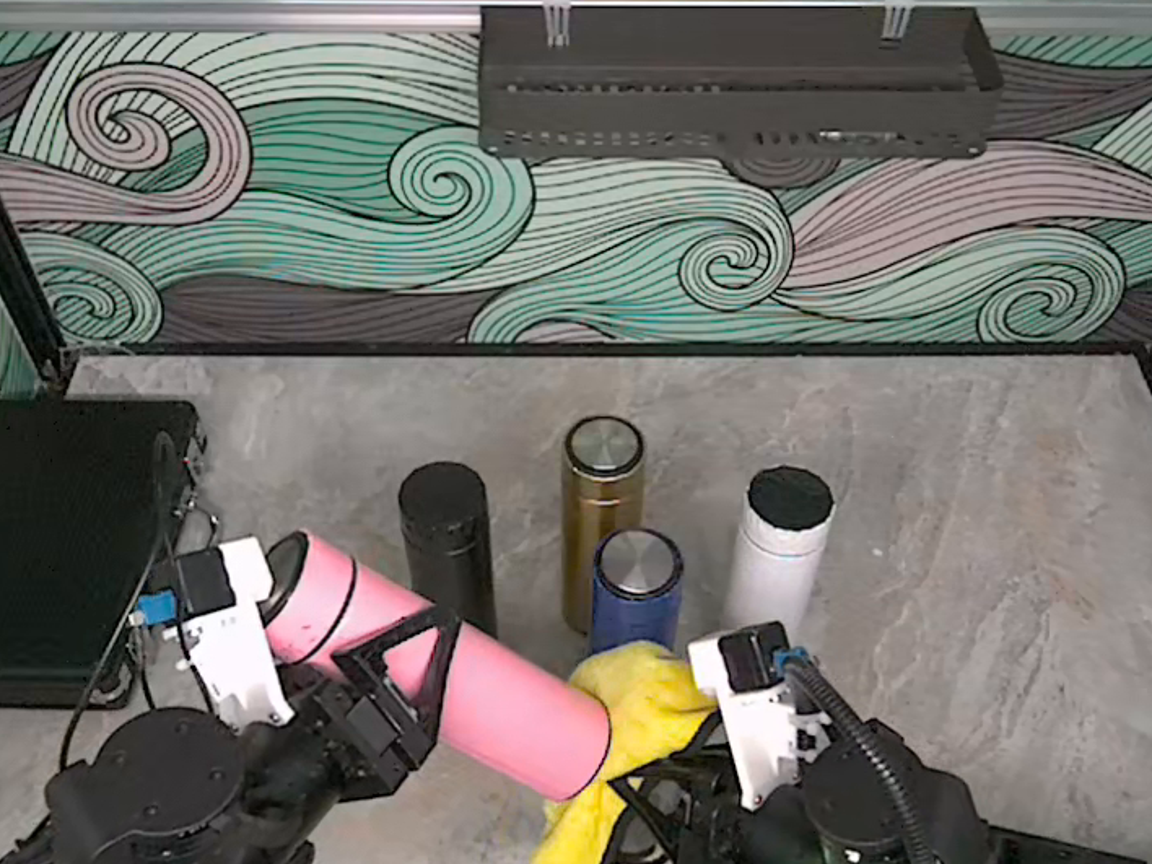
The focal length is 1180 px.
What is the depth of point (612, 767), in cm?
67.3
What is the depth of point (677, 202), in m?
1.140
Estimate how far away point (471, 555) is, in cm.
87.0
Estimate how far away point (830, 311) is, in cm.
125.0
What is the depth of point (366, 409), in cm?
119.6
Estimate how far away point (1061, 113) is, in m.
1.070
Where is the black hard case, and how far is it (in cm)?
(2, 484), 105.3 cm
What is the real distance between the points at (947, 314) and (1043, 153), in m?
0.202
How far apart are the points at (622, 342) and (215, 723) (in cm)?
86.1
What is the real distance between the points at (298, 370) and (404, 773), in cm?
73.5
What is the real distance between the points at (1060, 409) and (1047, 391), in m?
0.027
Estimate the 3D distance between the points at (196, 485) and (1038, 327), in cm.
88.4
